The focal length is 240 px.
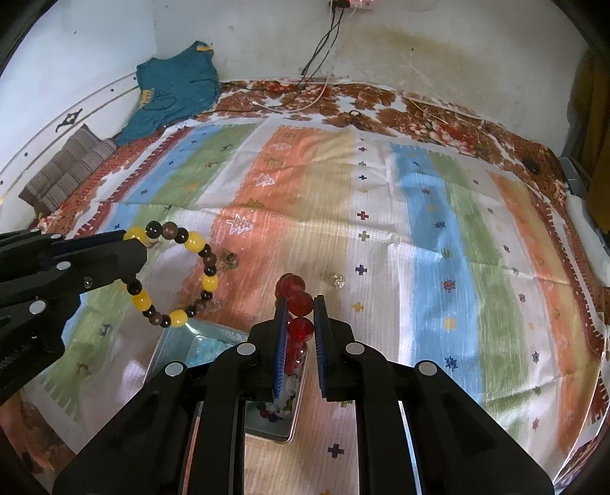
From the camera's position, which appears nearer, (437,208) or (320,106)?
(437,208)

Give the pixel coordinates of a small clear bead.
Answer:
[337, 280]

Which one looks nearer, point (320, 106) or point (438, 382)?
point (438, 382)

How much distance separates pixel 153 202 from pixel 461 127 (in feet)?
3.153

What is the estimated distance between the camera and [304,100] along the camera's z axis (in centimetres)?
70.3

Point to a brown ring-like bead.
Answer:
(231, 259)

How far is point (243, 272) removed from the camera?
1.017 ft

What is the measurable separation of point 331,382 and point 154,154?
704 mm

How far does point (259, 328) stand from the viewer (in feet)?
0.295

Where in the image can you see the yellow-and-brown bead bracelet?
(174, 274)

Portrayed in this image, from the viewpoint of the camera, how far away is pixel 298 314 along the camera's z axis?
11.5cm

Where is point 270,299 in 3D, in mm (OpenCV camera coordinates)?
(-42, 62, 285)

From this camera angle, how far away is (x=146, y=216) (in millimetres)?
360

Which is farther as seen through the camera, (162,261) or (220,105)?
(220,105)

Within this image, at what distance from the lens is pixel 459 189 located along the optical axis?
449mm

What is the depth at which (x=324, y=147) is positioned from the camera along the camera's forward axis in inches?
20.13

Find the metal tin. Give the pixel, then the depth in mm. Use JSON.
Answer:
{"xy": [179, 343], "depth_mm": 208}

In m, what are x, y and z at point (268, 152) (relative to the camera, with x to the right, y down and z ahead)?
(-0.080, -0.218, 0.494)

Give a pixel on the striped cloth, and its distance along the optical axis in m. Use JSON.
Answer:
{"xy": [427, 213], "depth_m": 0.381}

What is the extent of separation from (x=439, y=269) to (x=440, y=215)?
0.396ft

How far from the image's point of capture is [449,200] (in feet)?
1.365

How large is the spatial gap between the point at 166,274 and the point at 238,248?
0.115 meters
